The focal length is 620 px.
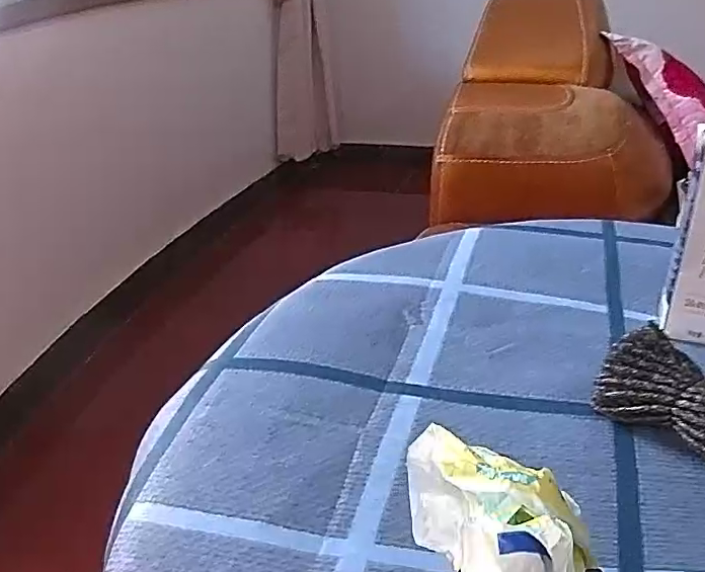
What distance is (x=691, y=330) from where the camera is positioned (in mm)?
335

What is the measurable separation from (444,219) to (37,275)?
97.5 centimetres

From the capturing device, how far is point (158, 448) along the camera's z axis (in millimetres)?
274

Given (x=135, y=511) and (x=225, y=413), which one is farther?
(x=225, y=413)

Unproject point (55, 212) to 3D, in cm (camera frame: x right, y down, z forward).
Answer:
(-74.9, -21.9, 143.8)

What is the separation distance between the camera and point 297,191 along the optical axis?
248.3 cm

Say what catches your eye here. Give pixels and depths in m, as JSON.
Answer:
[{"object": "blue checked tablecloth", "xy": [323, 479], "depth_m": 0.253}]

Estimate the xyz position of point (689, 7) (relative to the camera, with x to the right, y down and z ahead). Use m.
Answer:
(1.205, -1.192, 2.065)

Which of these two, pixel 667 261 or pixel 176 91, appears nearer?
pixel 667 261

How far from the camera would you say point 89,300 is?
5.221ft

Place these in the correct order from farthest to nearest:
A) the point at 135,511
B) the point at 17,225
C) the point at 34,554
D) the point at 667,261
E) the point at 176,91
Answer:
the point at 176,91 > the point at 17,225 > the point at 34,554 > the point at 667,261 > the point at 135,511

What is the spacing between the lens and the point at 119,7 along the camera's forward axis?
151.6 centimetres

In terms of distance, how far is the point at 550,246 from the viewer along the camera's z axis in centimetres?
44.8

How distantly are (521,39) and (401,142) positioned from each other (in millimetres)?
1397

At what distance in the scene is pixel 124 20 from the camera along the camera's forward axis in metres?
1.55

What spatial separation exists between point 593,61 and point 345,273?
1047mm

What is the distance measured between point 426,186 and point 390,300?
2.10 meters

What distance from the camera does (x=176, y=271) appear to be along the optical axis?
6.323 feet
